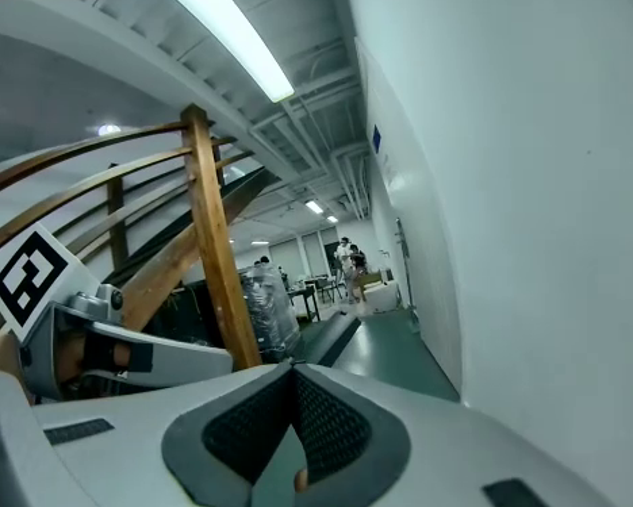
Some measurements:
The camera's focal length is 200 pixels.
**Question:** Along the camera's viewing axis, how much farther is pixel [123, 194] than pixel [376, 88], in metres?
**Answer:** around 0.71 m

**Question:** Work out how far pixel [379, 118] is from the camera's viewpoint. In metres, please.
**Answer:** around 1.28 m

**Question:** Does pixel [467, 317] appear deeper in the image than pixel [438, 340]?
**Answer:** no

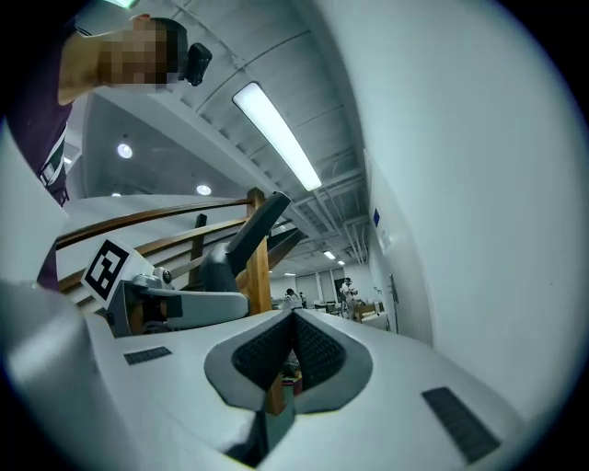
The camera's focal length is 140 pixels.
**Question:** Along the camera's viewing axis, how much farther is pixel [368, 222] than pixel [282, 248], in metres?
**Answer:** around 0.64 m

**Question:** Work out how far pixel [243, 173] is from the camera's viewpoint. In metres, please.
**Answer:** around 1.41 m

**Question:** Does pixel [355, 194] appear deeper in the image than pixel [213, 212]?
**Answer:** no

